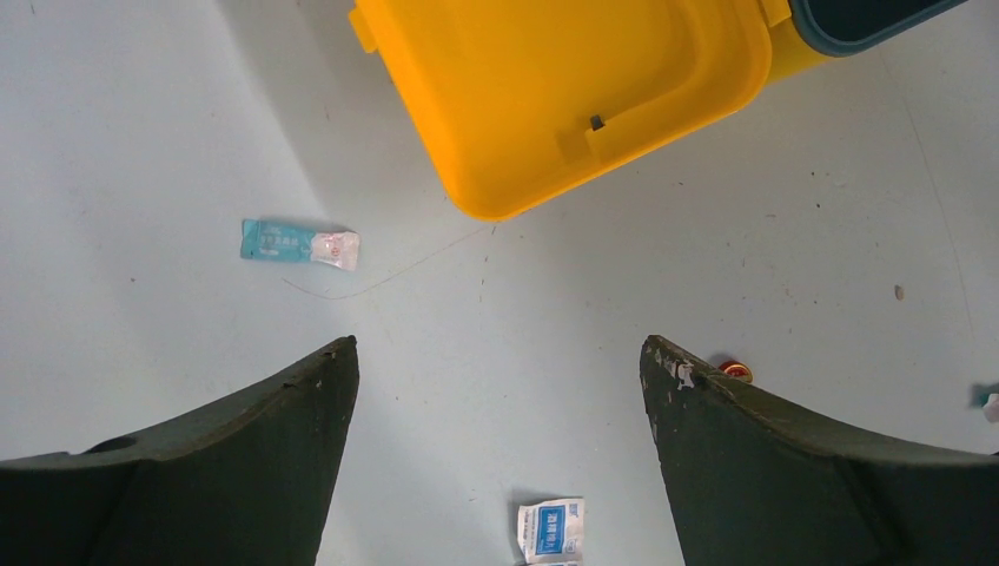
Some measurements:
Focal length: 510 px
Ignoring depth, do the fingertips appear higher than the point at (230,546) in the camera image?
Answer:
yes
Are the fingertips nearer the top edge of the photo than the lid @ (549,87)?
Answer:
no
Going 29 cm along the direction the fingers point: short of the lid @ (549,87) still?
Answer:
no
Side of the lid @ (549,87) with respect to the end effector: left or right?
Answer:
right
